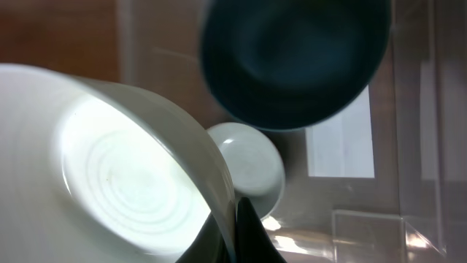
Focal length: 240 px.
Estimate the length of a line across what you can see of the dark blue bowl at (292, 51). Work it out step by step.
Physical span ≈ 15.7 cm
Opposite edges: (202, 65), (378, 65)
Span in the image = 378 − 202 = 176 px
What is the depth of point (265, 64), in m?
0.282
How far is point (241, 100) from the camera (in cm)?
25.5
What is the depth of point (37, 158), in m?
0.125
